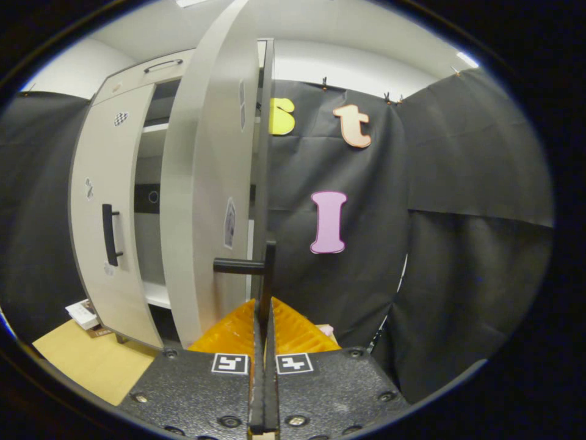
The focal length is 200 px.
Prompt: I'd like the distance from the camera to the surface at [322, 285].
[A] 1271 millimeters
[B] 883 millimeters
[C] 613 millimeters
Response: B

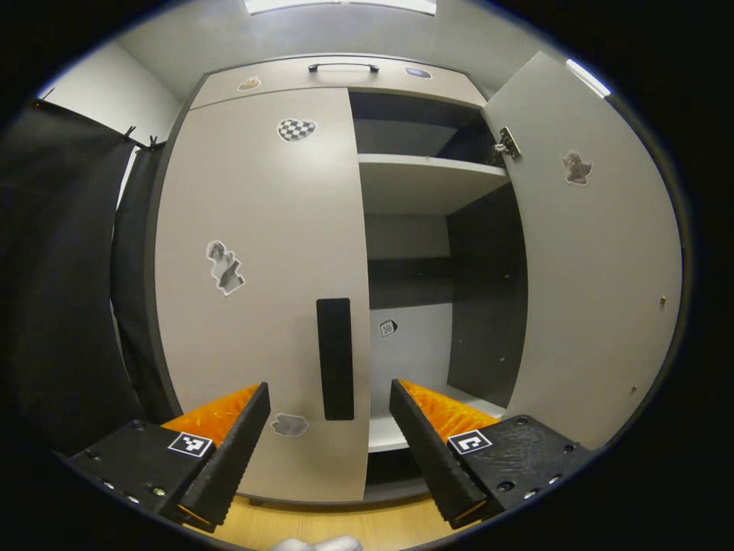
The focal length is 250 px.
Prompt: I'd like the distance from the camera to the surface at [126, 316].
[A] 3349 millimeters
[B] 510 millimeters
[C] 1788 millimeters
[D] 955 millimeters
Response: B

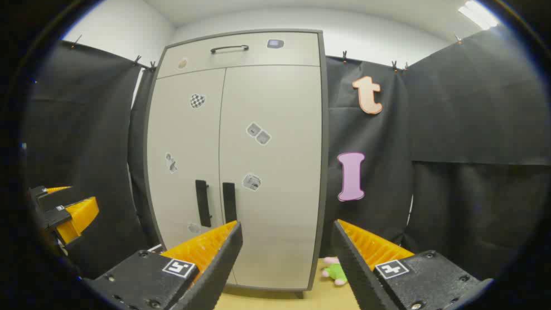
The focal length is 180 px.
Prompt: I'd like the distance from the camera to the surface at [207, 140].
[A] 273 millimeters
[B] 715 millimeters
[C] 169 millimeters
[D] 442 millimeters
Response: D

